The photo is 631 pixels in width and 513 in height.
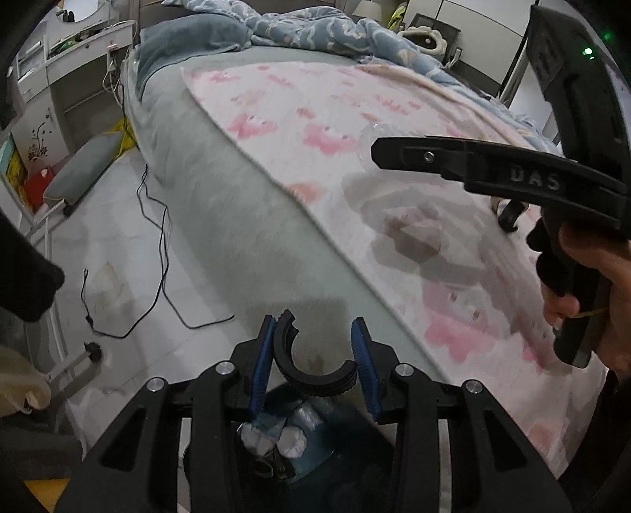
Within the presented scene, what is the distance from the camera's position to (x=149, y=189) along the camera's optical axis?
2.356 ft

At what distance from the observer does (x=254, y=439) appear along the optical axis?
37.8 cm

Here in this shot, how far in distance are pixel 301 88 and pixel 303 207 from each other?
0.264 metres

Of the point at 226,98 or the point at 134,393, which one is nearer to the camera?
the point at 226,98

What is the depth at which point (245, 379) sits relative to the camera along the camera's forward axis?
0.236ft

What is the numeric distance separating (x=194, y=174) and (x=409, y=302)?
297 mm

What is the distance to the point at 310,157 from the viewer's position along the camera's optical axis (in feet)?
0.684

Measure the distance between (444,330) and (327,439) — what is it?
1.419 feet

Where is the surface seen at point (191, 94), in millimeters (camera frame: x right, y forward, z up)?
(-195, 282, 266)

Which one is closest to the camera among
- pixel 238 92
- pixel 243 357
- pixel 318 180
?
pixel 243 357

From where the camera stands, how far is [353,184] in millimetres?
192

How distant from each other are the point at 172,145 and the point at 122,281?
0.437 meters

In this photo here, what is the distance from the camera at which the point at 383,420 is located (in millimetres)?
60

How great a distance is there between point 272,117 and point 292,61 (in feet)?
1.297

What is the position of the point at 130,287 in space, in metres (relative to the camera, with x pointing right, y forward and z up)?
(-0.503, 0.526, -0.071)

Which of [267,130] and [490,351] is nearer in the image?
[490,351]

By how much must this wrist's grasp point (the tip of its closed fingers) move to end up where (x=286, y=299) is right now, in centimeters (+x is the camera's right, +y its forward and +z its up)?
(-2.3, 7.8, 0.2)

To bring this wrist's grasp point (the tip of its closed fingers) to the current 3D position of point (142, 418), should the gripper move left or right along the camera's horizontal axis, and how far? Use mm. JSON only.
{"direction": "left", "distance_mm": 50}

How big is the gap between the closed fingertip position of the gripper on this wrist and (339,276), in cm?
5.1

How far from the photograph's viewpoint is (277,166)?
202 mm

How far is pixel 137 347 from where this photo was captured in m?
0.451

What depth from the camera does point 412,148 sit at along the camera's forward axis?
10.7cm

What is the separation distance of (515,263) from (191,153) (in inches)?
16.19

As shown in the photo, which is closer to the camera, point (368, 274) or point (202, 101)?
point (368, 274)

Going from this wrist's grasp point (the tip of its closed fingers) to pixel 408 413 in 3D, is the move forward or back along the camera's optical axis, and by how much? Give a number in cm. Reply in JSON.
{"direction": "back", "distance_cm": 7.7}

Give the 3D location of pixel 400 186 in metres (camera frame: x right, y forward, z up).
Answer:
(0.078, 0.201, 0.067)

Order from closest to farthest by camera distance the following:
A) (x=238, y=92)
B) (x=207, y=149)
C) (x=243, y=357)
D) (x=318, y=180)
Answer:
(x=243, y=357), (x=318, y=180), (x=207, y=149), (x=238, y=92)
